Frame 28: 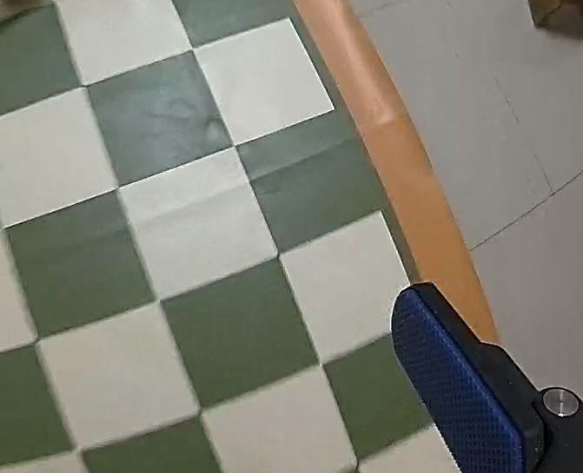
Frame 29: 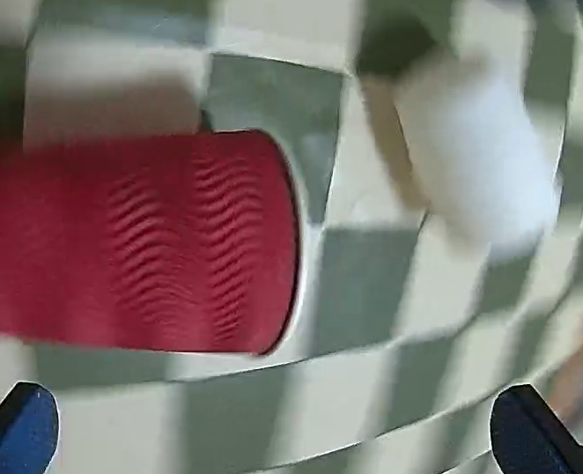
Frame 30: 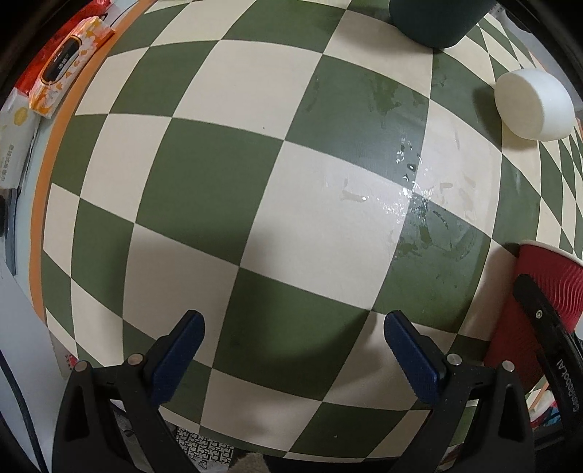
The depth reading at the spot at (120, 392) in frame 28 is 28.0 centimeters.
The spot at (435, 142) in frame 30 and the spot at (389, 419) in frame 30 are 21.0 centimeters apart.
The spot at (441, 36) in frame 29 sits 27.4 centimeters from the camera.
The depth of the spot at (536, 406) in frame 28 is 8.1 centimeters.
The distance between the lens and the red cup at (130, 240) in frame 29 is 15.4 centimeters.
